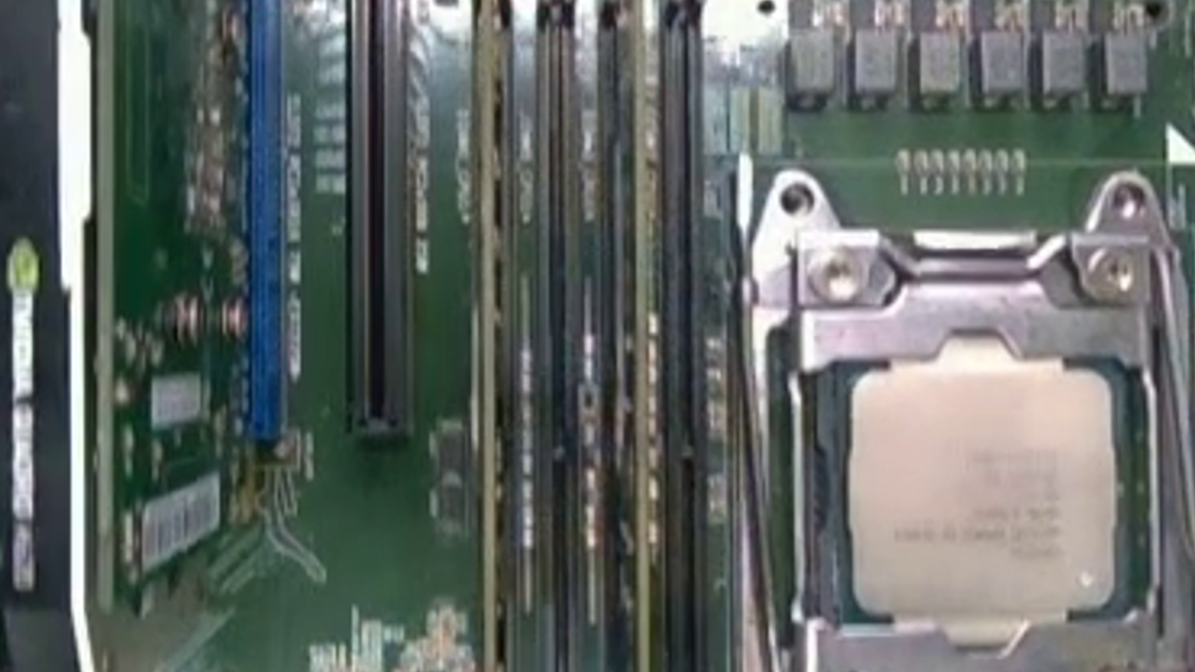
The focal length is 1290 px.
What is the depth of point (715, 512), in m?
0.21
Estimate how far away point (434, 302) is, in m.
0.21
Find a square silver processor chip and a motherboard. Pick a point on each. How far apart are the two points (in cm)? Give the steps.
Square silver processor chip: pixel (980, 453), depth: about 20.5 cm
Motherboard: pixel (650, 147), depth: about 20.9 cm
Gap in the image plane: about 7.2 cm
Depth gap = 20.9 - 20.5 = 0.4 cm
Total distance = sqrt(gap in the image plane^2 + depth gap^2) = sqrt(7.2^2 + 0.4^2) = 7.2 cm
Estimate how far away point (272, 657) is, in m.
0.20
